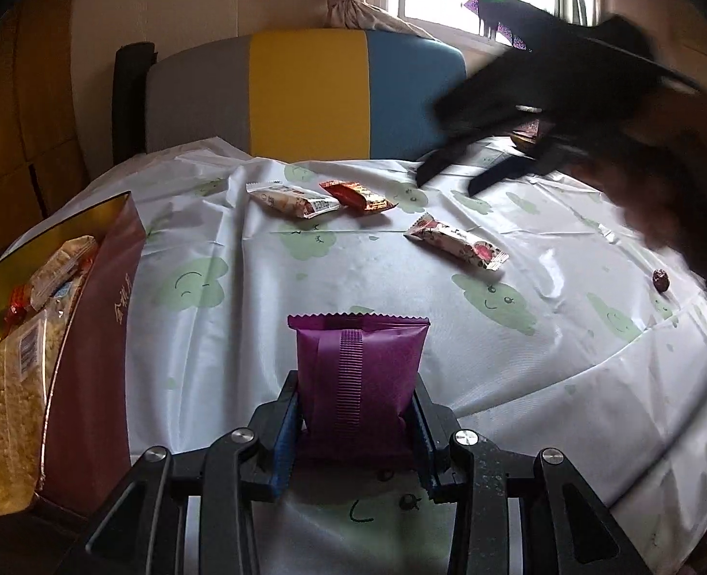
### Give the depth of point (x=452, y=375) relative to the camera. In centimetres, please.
13.3 centimeters

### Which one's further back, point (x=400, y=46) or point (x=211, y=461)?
Point (x=400, y=46)

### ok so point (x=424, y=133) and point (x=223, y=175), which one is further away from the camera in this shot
Point (x=424, y=133)

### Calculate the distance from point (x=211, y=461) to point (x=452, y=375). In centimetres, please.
11.1 centimeters

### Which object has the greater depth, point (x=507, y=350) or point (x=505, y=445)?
Point (x=507, y=350)

